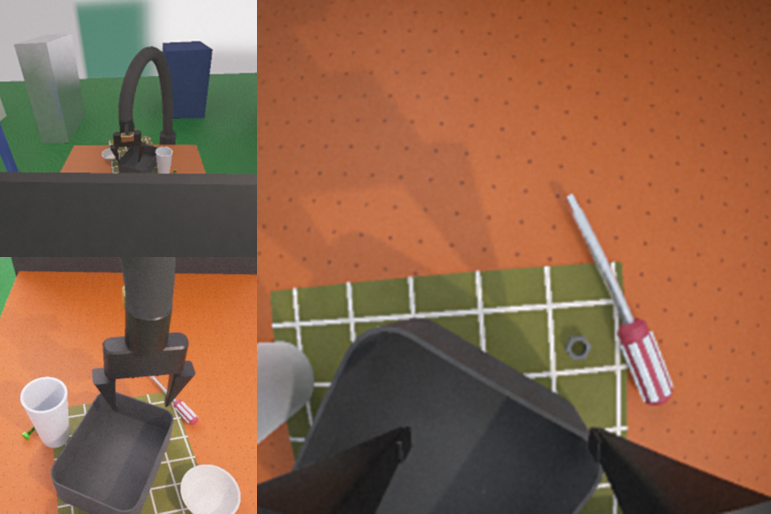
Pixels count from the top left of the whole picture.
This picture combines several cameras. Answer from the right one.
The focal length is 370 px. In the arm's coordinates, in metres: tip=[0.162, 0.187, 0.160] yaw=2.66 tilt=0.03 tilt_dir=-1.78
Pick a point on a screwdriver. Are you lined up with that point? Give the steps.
Screwdriver: at (631, 330)
Where the gripper would land: (500, 398)
Offset right in the picture: about 0.072 m
Offset up in the picture: about 0.041 m
Picture right, in the arm's axes = (cos(yaw), sin(yaw)) = (cos(2.66), sin(2.66)) = (-0.886, 0.463)
Picture up, in the arm's axes = (-sin(yaw), cos(yaw)) = (-0.463, -0.886)
Move = offset right * picture right + offset up * picture up = 0.072 * (-0.886, 0.463) + 0.041 * (-0.463, -0.886) = (-0.083, -0.003) m
Target = tip + move = (0.162, 0.187) + (-0.083, -0.003) = (0.079, 0.184) m
Distance to move = sqrt((-0.083)^2 + (-0.003)^2) = 0.083 m
Lined up (within 0.02 m)? 0.083 >= 0.02, so no
